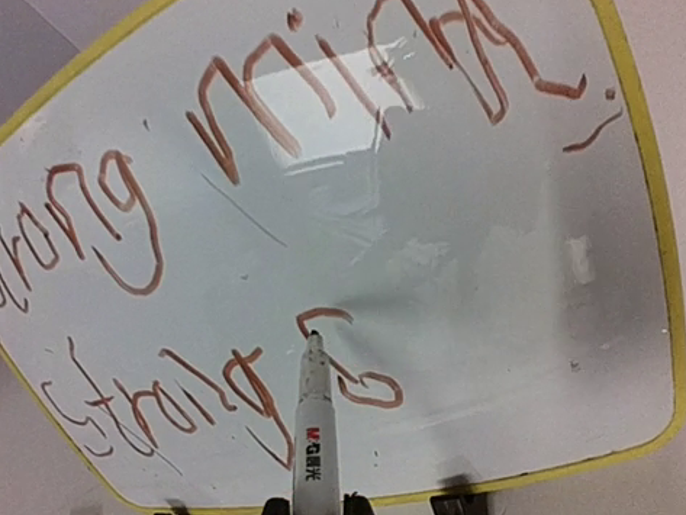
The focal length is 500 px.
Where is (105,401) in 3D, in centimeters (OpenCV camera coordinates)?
(-11.3, 6.8, 21.2)

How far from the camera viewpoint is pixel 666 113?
9.45 inches

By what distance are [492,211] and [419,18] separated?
0.056m

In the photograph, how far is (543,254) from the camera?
0.137 m

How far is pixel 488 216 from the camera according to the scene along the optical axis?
0.136m

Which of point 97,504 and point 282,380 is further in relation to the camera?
point 97,504

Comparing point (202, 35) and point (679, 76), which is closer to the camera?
point (202, 35)

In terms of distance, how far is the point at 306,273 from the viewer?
15.8 cm

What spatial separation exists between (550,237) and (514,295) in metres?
0.022

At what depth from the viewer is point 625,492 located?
0.557ft

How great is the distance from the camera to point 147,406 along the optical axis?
0.674ft

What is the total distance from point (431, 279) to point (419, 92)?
5.6cm

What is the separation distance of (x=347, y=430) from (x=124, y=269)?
10.4 cm

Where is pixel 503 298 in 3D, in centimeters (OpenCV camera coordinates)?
(4.9, 1.2, 14.7)

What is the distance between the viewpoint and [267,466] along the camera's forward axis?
0.202m

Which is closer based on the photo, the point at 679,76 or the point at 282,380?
the point at 282,380

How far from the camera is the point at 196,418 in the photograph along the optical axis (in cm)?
20.0

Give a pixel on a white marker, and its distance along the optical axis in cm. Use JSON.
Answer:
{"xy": [313, 421], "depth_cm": 11.8}
